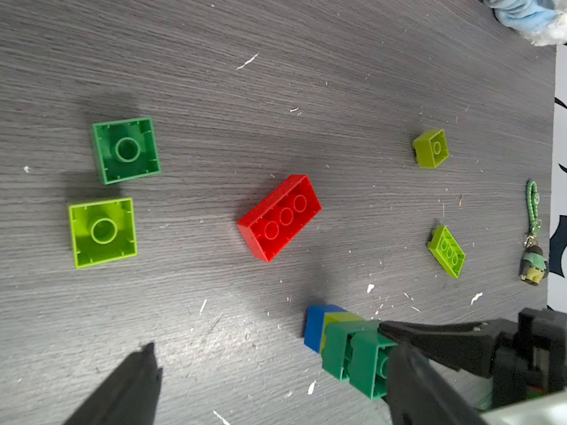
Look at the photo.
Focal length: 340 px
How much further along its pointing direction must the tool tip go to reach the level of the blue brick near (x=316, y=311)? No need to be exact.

Roughly 15 centimeters ahead of the tips.

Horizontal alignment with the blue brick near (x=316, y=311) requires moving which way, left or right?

Right, no doubt.

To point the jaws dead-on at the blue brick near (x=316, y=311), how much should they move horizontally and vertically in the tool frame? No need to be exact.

It's 4 centimeters to the right and 14 centimeters down in the gripper's frame.

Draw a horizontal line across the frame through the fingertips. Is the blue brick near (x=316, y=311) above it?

Yes.

